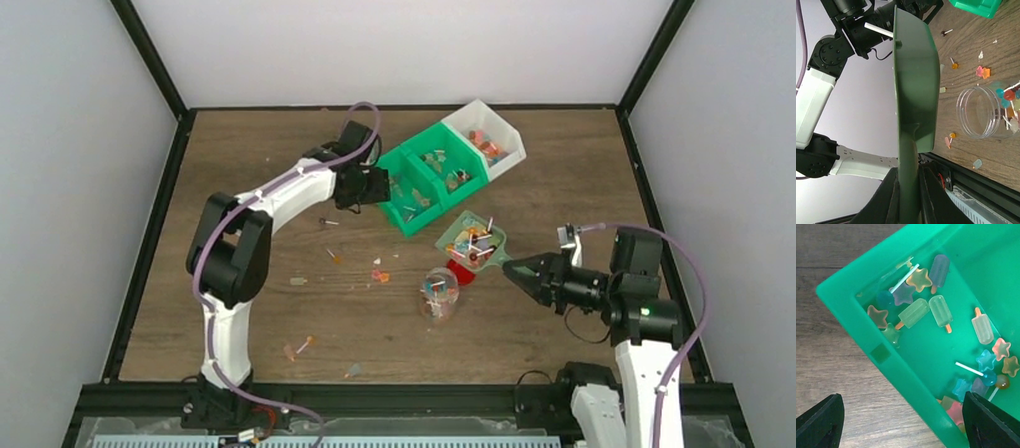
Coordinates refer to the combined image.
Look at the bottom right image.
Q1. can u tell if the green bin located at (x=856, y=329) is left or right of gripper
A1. left

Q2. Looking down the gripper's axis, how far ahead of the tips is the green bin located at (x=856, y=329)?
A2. 1.3 cm

